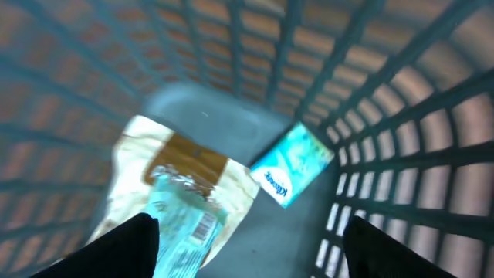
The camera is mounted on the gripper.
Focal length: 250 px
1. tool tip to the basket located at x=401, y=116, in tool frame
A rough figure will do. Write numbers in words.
Right eleven centimetres, up one centimetre and forward nine centimetres
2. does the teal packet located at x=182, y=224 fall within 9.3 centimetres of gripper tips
No
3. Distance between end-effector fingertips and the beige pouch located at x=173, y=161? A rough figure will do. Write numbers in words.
Eighteen centimetres
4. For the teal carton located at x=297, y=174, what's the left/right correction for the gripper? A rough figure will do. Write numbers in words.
Right five centimetres
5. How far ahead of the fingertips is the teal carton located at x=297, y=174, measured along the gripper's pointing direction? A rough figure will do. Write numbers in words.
Fourteen centimetres
